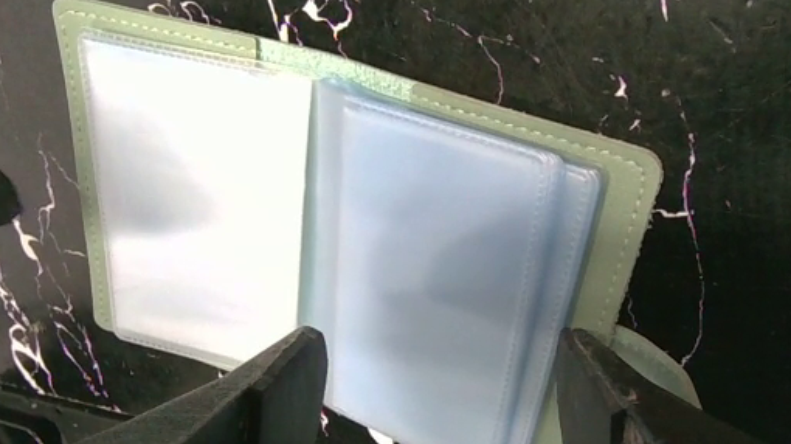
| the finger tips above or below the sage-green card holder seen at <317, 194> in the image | below |
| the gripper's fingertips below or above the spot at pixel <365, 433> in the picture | above |
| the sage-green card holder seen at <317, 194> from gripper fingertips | 5.2 centimeters |
